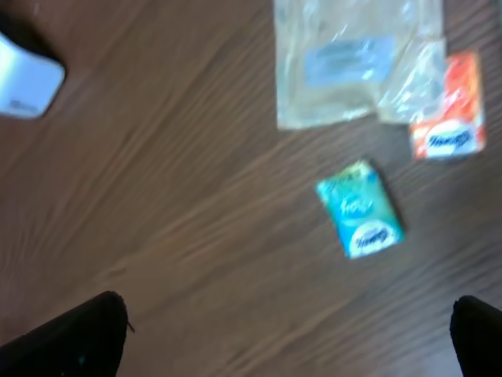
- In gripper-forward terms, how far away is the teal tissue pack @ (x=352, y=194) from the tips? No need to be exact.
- About 18 centimeters
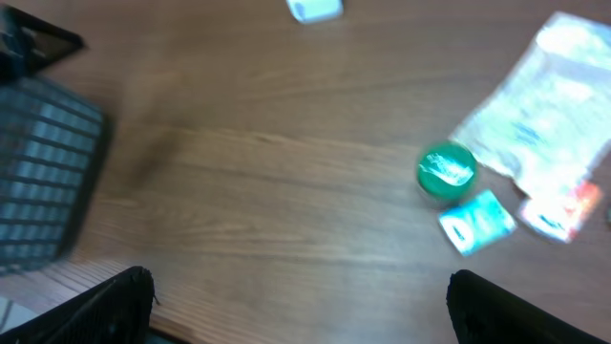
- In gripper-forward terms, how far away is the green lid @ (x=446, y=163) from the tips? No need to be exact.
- About 25 centimeters
